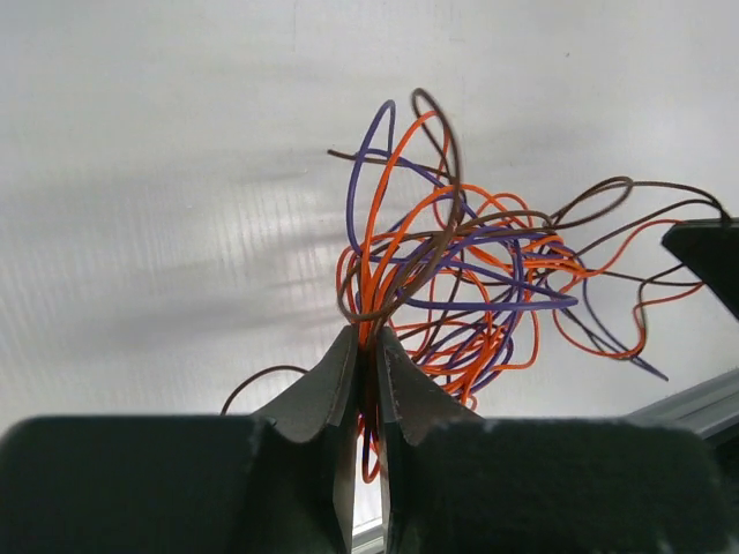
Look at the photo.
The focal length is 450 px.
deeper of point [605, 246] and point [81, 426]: Point [605, 246].
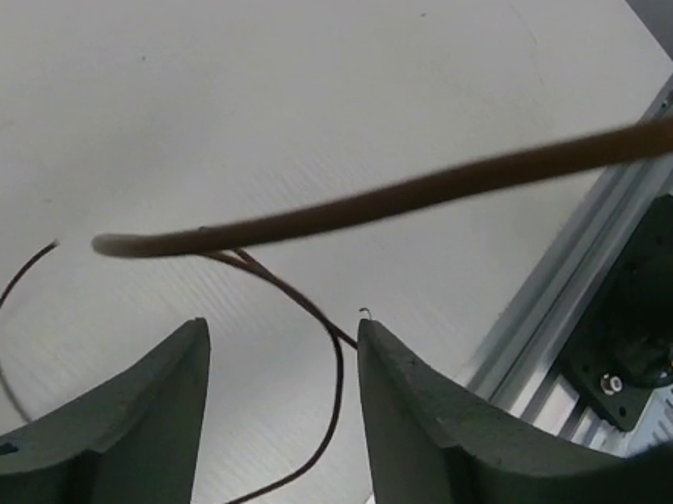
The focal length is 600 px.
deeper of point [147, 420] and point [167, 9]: Point [167, 9].
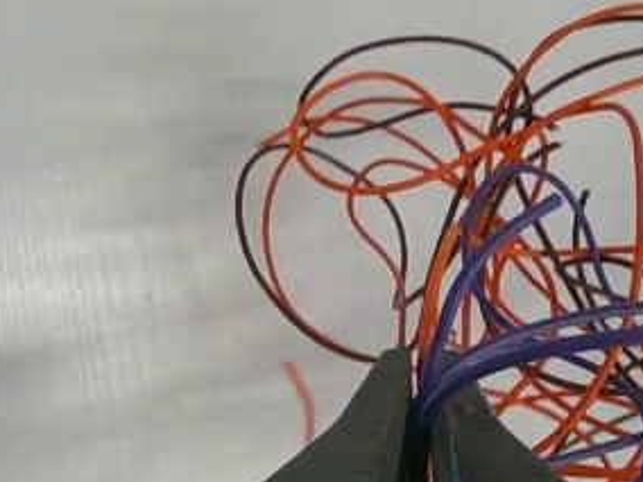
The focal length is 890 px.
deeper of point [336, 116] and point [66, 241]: Point [336, 116].
